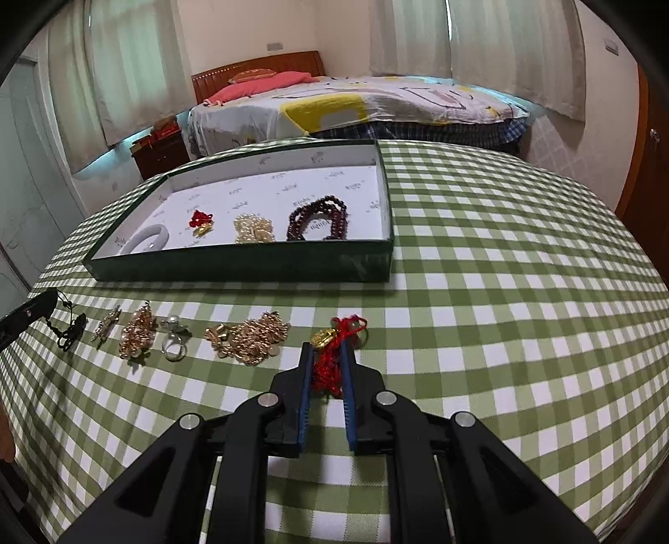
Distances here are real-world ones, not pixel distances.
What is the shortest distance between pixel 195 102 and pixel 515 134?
2413 millimetres

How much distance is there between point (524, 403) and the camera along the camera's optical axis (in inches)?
3.72

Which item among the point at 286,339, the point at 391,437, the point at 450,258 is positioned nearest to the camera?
the point at 391,437

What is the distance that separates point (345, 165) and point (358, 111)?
0.352 meters

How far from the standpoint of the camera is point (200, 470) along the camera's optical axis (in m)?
0.051

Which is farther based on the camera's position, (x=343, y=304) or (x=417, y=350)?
(x=343, y=304)

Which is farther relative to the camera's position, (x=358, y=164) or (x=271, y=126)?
(x=271, y=126)

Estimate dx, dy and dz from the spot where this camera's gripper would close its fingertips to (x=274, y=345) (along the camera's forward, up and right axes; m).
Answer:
(0.013, 0.003, -0.031)

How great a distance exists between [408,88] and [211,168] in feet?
2.837

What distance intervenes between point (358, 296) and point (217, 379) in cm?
9.9

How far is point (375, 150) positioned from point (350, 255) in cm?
20.5

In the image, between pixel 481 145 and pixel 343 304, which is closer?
pixel 343 304

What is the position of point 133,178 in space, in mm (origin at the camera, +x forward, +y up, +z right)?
(1761, 1033, -1823)

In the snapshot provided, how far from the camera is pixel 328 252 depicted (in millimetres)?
148

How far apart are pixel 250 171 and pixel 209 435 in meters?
0.335

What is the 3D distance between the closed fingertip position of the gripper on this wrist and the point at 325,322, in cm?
2.6

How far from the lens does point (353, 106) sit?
501 mm

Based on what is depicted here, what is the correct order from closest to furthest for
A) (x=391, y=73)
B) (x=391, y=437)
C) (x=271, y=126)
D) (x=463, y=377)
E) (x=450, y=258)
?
(x=391, y=437)
(x=463, y=377)
(x=450, y=258)
(x=271, y=126)
(x=391, y=73)

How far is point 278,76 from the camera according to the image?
62.57 inches

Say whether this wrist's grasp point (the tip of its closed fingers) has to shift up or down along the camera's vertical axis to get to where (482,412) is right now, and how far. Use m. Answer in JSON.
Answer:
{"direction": "down", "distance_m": 0.026}

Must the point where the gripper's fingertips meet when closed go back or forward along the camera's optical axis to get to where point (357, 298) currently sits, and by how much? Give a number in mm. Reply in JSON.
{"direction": "forward", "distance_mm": 30}

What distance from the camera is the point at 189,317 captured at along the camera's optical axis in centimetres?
16.5

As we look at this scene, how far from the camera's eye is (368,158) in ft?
0.948

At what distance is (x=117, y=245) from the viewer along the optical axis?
0.249 m

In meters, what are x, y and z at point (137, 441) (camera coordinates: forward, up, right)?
(0.102, -0.093, -0.113)

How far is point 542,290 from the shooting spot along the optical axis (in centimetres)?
14.0

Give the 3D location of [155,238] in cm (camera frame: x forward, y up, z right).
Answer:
(25.1, 5.7, -20.1)
